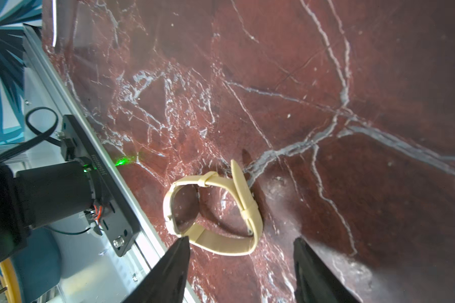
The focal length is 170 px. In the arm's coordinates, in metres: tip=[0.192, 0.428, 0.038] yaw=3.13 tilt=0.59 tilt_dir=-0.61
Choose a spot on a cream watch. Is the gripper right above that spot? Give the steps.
Cream watch: at (245, 199)
Spot straight below the gripper: (250, 232)
Error right in the image ≈ -0.003 m
Error up in the image ≈ 0.020 m
Image right, in the arm's axes = (cos(yaw), sin(yaw)) = (cos(3.13), sin(3.13)) = (-1.000, 0.012)
Image up, in the arm's axes = (-sin(yaw), cos(yaw)) = (-0.012, -1.000)
Move = error right · image right + error up · image up = -0.003 · (-1.000, 0.012) + 0.020 · (-0.012, -1.000) = (0.003, -0.020) m
Goal = tip + move = (0.192, 0.428) + (0.003, -0.020) = (0.195, 0.408) m
Length of the move = √(0.003² + (-0.020)²) = 0.02022 m
Lined up (within 0.02 m)? 0.02022 ≥ 0.02, so no
